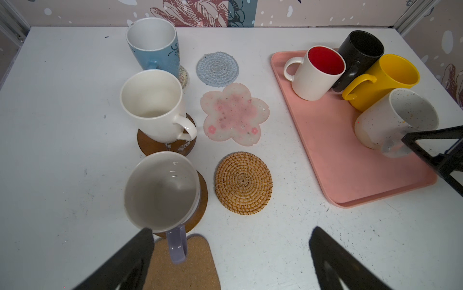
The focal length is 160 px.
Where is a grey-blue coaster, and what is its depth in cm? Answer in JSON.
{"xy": [217, 69], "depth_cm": 40.4}
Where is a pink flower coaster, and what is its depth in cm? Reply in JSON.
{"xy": [234, 114], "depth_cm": 35.8}
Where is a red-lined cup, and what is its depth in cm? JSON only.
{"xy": [318, 73], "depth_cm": 32.8}
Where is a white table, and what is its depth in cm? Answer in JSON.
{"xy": [275, 251], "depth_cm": 26.3}
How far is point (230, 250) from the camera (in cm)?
25.7
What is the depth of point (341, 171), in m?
0.331
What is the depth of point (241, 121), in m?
0.353
